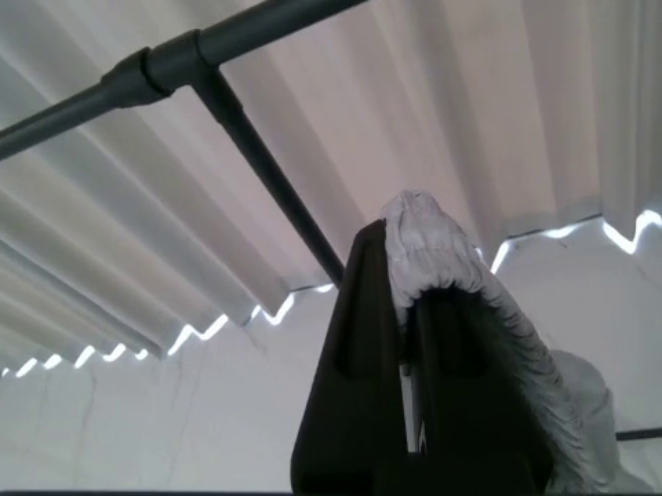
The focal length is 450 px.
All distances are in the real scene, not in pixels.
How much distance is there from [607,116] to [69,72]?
133.2cm

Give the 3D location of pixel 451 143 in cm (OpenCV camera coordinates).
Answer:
(31.3, -26.8, 114.1)

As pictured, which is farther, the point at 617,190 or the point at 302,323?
the point at 302,323

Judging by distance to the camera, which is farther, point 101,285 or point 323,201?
point 101,285

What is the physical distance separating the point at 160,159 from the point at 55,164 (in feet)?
0.906

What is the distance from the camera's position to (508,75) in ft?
3.421

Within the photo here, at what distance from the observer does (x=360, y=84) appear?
3.578 ft

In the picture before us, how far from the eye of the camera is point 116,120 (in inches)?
46.77

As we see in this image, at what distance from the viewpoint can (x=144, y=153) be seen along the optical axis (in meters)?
1.295

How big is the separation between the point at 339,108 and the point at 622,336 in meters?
0.955

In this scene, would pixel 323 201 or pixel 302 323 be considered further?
pixel 302 323

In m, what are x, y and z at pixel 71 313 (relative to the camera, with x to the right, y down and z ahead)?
(-0.994, 0.253, 1.773)

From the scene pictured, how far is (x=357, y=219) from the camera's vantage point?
143.0 centimetres

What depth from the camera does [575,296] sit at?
1265 millimetres

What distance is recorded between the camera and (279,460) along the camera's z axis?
1.374 m

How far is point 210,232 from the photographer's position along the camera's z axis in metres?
1.490

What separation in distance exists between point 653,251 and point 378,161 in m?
0.837

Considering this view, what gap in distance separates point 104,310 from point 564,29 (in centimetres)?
171.8

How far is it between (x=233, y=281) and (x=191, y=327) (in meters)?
0.341

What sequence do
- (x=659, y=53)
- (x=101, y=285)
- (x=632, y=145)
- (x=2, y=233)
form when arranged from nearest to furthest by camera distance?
1. (x=659, y=53)
2. (x=632, y=145)
3. (x=2, y=233)
4. (x=101, y=285)

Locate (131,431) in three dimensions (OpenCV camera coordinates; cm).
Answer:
(-74.1, 69.1, 171.2)

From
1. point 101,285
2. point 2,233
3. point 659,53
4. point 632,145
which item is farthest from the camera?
point 101,285

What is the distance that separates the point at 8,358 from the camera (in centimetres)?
209.3
